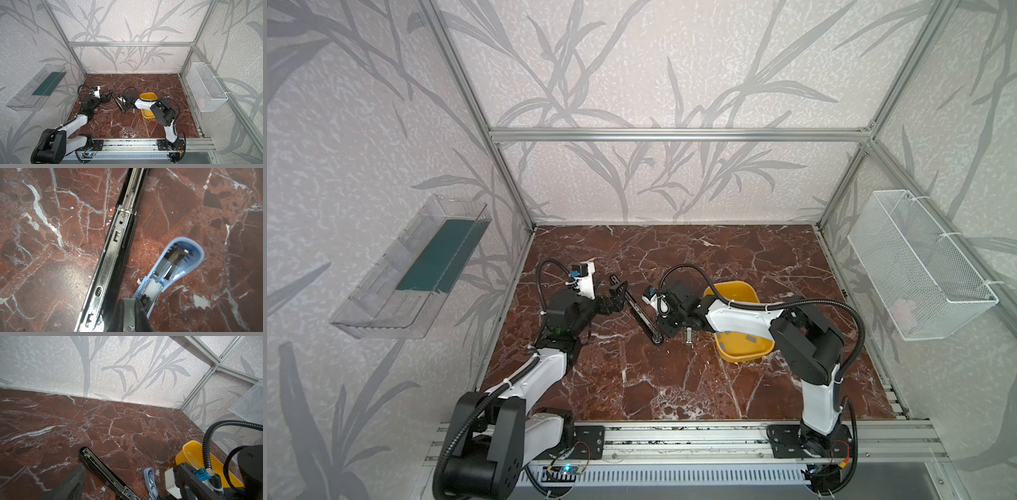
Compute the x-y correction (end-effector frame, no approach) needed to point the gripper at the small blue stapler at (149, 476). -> 56 millimetres to the right, 177 millimetres down
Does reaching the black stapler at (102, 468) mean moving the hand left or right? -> left
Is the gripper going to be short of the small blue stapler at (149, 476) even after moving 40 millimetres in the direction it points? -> yes
